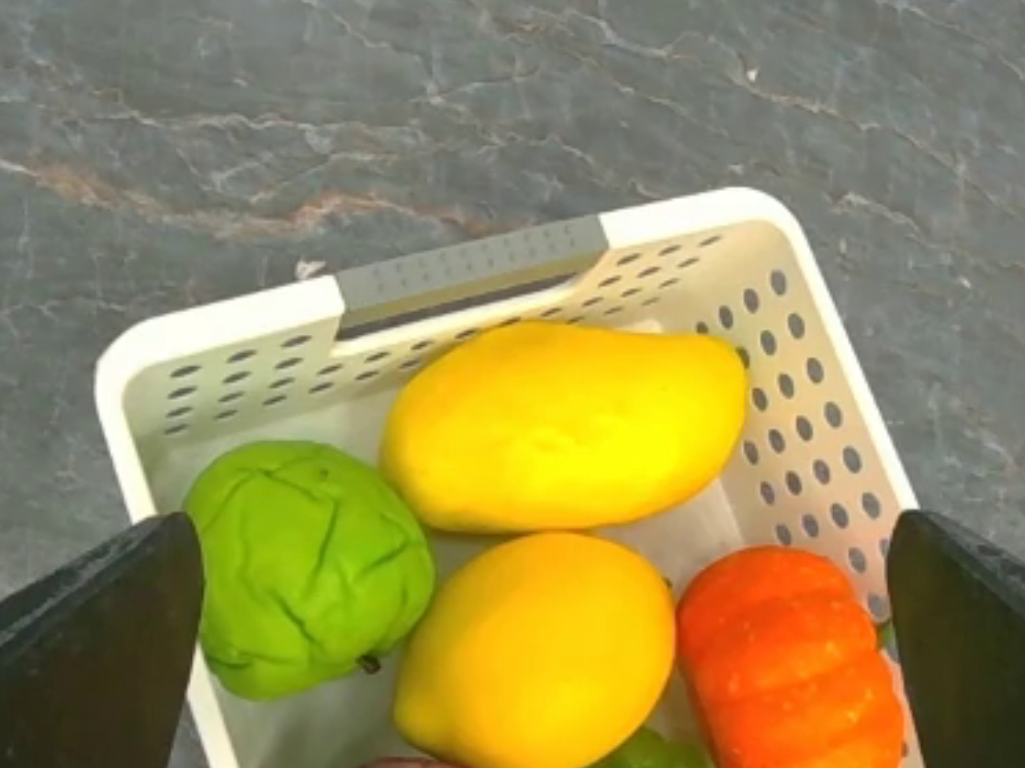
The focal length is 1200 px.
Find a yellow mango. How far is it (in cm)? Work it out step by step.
Position in the image: (568, 425)
Endpoints: (387, 428), (739, 428)
Size in the image = 739 - 387 = 352 px
Physical size ≈ 11.0 cm
Distance from the camera = focal length × physical size / size in the image = 1200 × 11.0 / 352 = 37.5 cm
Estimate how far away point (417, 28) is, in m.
0.434
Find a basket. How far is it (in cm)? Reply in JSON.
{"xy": [285, 361], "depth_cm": 32.1}
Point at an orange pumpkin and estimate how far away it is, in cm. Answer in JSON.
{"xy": [778, 640], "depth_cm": 32.7}
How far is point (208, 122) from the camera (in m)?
0.394
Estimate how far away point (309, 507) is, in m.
0.304
